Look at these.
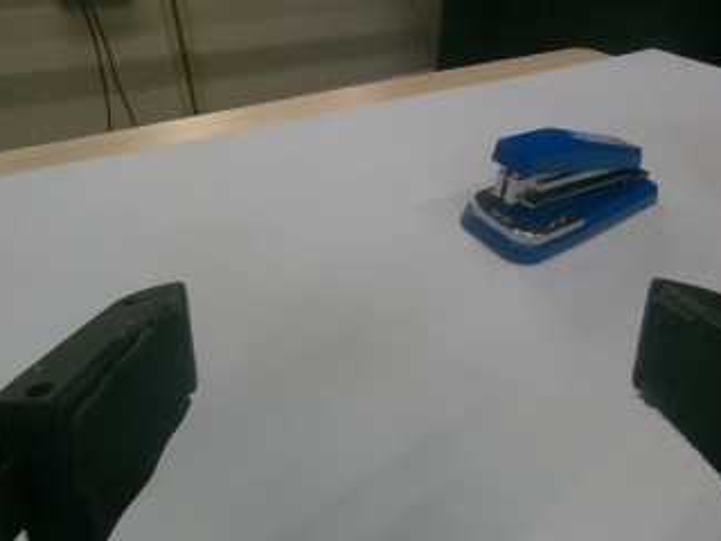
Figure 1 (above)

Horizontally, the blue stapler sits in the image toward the right.
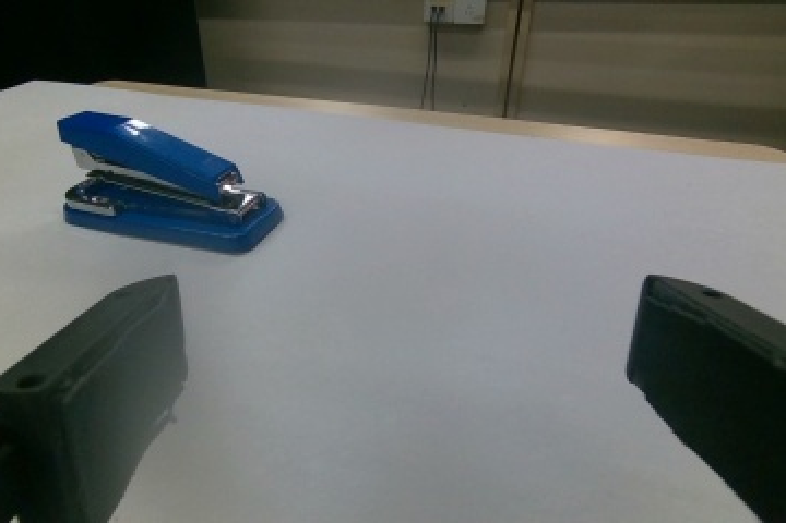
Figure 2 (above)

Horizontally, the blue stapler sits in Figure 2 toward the left.
